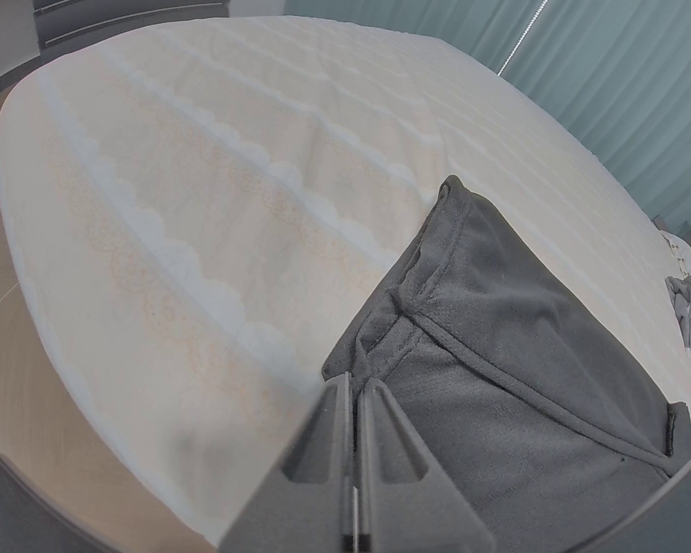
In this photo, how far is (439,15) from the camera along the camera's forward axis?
102.1 cm

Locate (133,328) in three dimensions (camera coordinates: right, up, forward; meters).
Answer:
(-0.085, -0.023, 0.087)

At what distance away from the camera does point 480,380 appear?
11.5 centimetres

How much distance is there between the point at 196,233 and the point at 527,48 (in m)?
1.736

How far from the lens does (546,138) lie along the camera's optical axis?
463 millimetres

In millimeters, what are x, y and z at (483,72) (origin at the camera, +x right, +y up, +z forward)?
(505, 737, 698)

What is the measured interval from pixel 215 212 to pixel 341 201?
0.073 metres

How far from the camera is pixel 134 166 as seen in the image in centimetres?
11.8

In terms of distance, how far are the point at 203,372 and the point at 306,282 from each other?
59 mm

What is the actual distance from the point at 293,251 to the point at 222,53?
0.905 ft

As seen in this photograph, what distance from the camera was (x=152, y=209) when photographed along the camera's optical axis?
0.112 metres

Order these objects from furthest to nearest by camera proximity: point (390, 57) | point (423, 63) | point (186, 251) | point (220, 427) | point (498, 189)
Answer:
point (423, 63)
point (390, 57)
point (498, 189)
point (186, 251)
point (220, 427)

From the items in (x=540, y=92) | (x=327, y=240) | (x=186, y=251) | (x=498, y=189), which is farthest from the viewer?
(x=540, y=92)

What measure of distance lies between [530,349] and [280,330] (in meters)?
0.140

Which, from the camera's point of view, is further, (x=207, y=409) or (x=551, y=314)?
(x=551, y=314)

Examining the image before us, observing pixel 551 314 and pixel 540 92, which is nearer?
pixel 551 314

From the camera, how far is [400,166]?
0.627ft

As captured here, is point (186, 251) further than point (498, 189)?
No

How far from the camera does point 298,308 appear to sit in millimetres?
115

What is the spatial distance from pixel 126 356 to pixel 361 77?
13.84 inches

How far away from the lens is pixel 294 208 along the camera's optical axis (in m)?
0.139

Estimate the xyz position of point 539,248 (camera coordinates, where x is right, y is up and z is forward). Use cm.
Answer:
(18.4, 2.3, 20.7)

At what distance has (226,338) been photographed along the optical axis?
99 mm
